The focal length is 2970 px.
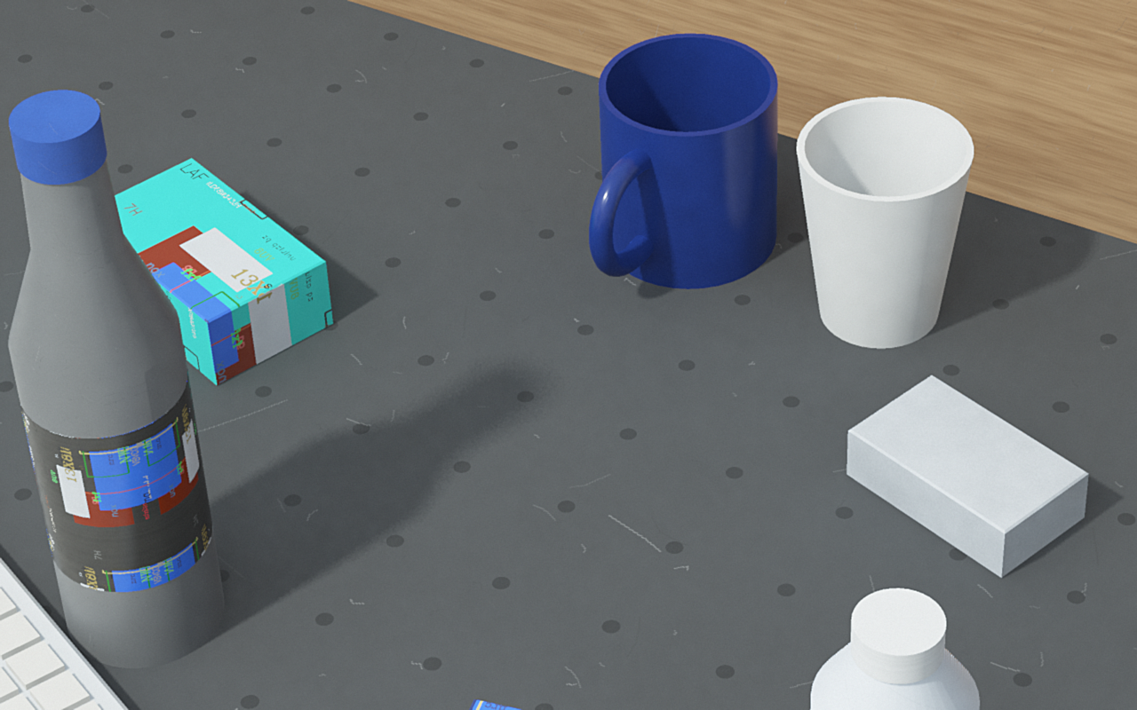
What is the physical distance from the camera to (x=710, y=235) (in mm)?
1248

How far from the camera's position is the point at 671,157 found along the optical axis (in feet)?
4.008

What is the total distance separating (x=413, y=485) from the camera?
1.177m

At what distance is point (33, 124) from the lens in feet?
3.205

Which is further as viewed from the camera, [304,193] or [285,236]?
[304,193]

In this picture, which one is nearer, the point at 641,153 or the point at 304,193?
the point at 641,153

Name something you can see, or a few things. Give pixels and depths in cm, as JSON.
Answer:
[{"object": "mug", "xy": [687, 180], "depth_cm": 122.8}]

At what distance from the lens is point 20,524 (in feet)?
3.835

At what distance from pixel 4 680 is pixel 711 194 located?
35.7cm

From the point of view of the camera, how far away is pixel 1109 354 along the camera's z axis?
1.222 meters

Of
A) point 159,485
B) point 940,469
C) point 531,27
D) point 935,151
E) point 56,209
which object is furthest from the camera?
point 531,27

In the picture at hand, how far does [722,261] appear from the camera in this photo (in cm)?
125.8

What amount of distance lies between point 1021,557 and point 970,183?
41.1 cm

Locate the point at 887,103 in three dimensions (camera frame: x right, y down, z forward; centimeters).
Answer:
(13.1, -10.4, 122.0)

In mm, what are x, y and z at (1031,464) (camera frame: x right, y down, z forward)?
(177, 42, 1137)

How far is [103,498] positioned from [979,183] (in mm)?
599

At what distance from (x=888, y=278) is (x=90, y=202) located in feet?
1.175

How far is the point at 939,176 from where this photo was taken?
122.3 centimetres
